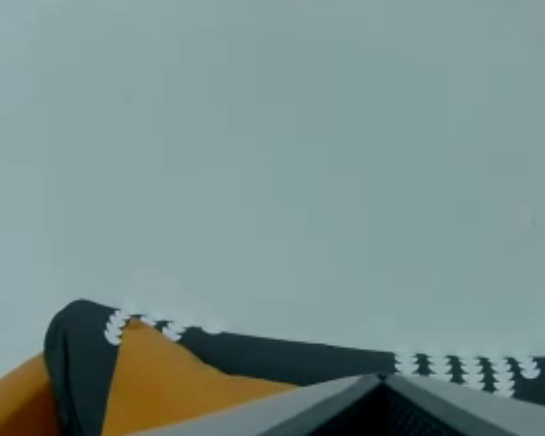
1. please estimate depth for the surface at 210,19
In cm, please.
Approximately 57.9 centimeters.
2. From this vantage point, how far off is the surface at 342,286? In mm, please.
Roughly 559 millimeters from the viewpoint.
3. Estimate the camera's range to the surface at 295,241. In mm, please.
About 575 millimeters.
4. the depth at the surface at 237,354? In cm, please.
Its depth is about 58.0 centimeters.
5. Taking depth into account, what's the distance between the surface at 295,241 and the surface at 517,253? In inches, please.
About 16.8 inches apart.
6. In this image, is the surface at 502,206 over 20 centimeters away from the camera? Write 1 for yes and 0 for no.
1
